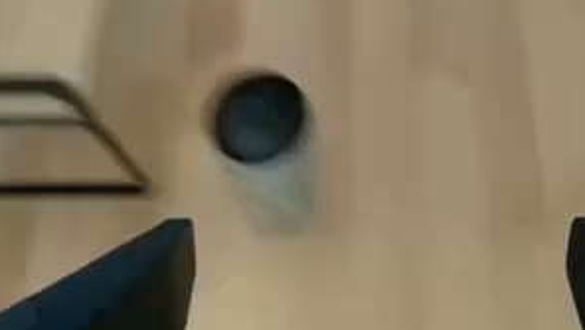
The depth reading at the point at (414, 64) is 51.1 centimetres.
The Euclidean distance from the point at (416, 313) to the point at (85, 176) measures 26.4 centimetres.
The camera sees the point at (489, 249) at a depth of 45.9 centimetres.
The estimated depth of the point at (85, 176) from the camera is 49.2 centimetres.
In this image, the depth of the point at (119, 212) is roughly 48.1 centimetres.
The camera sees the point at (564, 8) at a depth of 52.2 centimetres.
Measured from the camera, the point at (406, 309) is 44.8 centimetres away.
